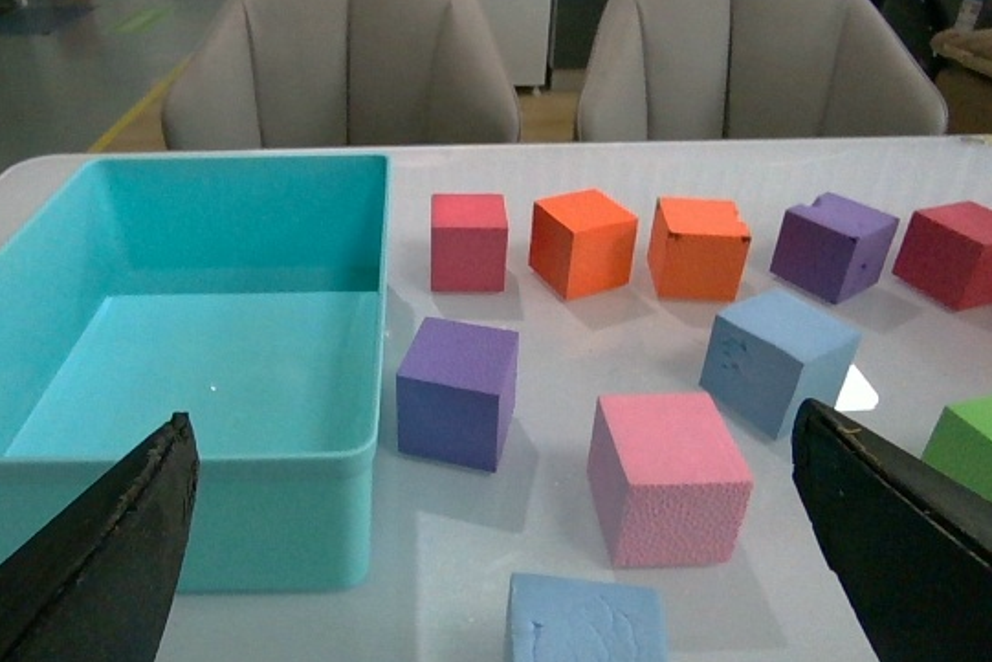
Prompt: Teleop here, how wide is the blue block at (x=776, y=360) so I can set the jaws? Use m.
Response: Approximately 0.080 m.

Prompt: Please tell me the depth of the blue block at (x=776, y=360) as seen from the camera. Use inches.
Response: 16.5 in.

